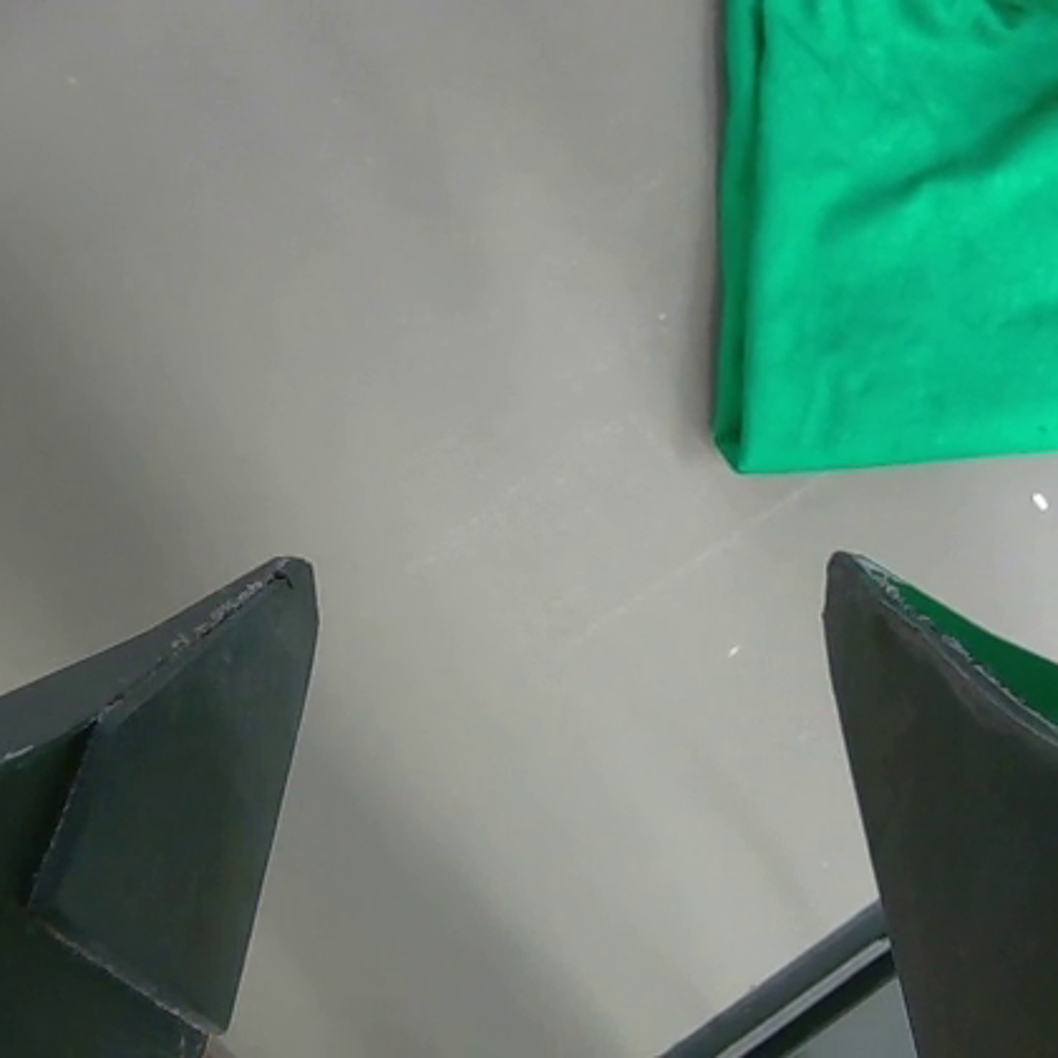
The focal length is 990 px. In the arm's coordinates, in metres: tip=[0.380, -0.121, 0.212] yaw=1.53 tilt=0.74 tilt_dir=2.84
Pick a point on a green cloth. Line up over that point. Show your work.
Green cloth: at (996, 49)
Going straight down, the gripper lands at: (443, 424)
Error right in the picture ≈ 0.195 m
Error up in the picture ≈ 0.127 m
Picture right, in the arm's axes = (cos(yaw), sin(yaw)) = (cos(1.53), sin(1.53)) = (0.041, 0.999)
Picture up, in the arm's axes = (-sin(yaw), cos(yaw)) = (-0.999, 0.041)
Move = error right × picture right + error up × picture up = 0.195 × (0.041, 0.999) + 0.127 × (-0.999, 0.041) = (-0.119, 0.200) m
Goal = tip + move = (0.380, -0.121) + (-0.119, 0.200) = (0.261, 0.079) m
Distance to move = √((-0.119)² + 0.200²) = 0.233 m
Already lined up (within 0.02 m)? 0.233 ≥ 0.02, so no
